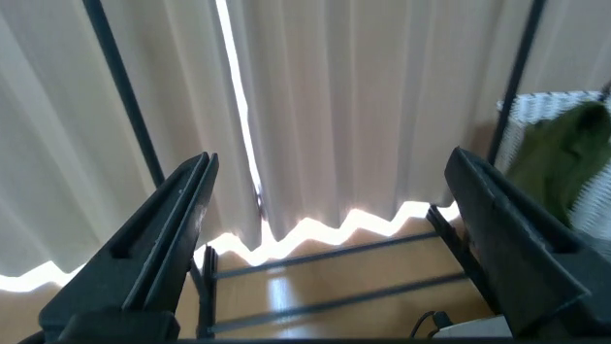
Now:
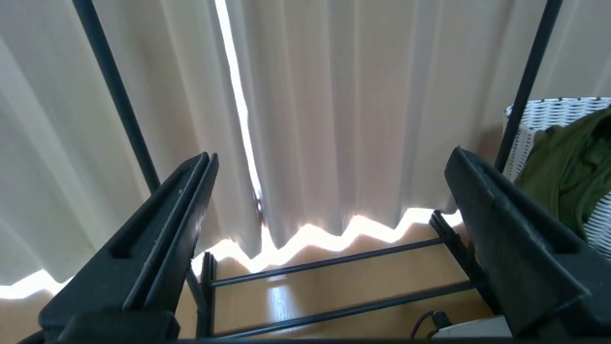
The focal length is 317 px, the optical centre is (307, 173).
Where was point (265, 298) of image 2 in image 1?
[265, 289]
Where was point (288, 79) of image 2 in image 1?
[287, 76]
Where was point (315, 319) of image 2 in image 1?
[315, 307]
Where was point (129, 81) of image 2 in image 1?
[134, 78]
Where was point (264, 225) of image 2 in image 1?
[264, 219]
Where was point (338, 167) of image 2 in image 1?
[336, 162]
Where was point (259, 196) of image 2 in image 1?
[259, 191]
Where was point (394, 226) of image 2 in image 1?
[390, 219]
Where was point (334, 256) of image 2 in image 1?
[332, 249]
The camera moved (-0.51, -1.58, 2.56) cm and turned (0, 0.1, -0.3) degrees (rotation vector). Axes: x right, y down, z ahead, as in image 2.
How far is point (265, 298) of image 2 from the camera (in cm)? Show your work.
In image 1: (265, 289)
Lens distortion: small
With the camera's turn undone = (265, 289) rotated by (0, -0.1, 0.3) degrees = (264, 289)
Disparity in y = 289 - 298 = -9 px, too small to triangulate
Estimated depth: about 85.7 cm
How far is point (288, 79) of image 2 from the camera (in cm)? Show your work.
In image 1: (287, 76)
Lens distortion: small
With the camera's turn undone = (287, 76) rotated by (0, -0.1, 0.3) degrees = (287, 76)
Disparity in y = 76 - 79 = -3 px, too small to triangulate
Estimated depth: about 72.4 cm
